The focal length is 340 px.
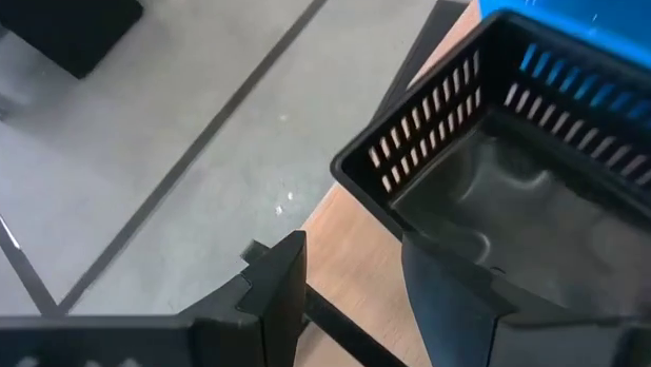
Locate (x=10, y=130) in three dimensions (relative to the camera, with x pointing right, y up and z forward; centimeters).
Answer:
(-204.0, 34.4, 217.6)

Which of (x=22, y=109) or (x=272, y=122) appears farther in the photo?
(x=22, y=109)

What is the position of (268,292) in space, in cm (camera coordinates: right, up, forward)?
(-1.1, -2.1, 6.6)

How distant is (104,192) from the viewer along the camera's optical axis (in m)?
1.709

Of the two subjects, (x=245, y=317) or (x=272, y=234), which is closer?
(x=245, y=317)

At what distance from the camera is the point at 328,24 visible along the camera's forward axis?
173.1 centimetres

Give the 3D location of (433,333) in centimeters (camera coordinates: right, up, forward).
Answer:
(2.6, -3.6, 8.2)

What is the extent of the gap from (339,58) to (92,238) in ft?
4.794

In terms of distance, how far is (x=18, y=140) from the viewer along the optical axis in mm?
2102

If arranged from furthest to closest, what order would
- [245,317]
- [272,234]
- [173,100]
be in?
[173,100], [272,234], [245,317]

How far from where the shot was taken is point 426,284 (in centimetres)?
8.5

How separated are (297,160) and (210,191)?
1.389ft

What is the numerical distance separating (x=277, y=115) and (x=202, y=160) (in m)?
0.412

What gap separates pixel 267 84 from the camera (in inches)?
65.97

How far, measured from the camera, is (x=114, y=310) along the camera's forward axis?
1419 mm

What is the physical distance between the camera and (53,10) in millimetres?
1890

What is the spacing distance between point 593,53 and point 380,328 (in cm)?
15.7

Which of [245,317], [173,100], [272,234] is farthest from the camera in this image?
[173,100]

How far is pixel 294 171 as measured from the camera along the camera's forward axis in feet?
4.674

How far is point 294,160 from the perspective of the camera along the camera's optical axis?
1445 mm

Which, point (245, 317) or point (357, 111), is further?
point (357, 111)

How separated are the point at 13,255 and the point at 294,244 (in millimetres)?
2295

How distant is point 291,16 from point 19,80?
206.0cm
